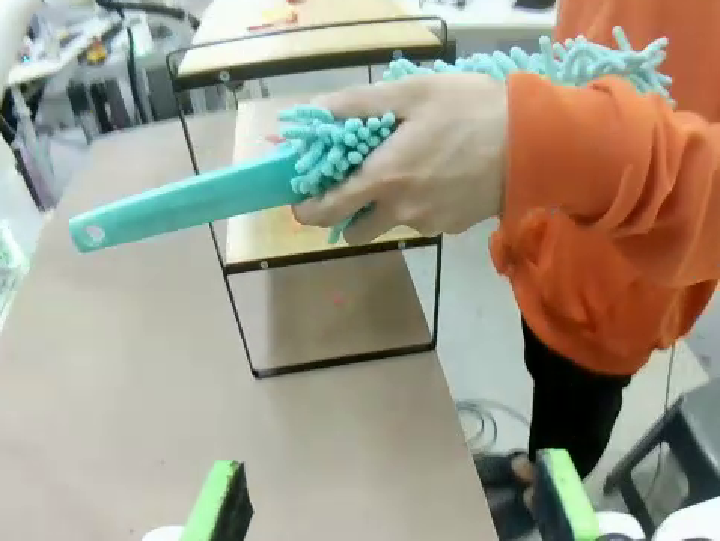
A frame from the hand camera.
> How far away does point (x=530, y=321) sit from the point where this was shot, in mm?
about 767 mm
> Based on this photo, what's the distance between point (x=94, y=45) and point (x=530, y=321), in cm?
about 262.9 cm
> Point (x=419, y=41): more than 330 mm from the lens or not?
yes
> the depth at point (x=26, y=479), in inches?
about 20.9 in
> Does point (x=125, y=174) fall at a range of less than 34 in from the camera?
no
